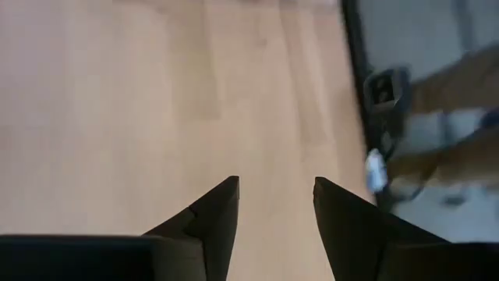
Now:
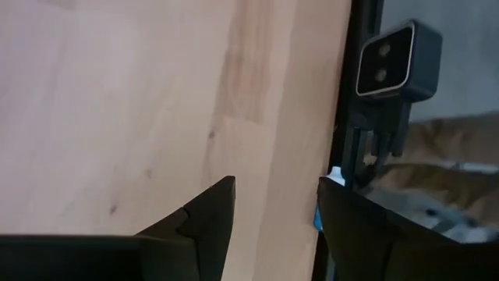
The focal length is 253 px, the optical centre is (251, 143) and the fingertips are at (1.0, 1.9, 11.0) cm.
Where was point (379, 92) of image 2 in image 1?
[384, 104]
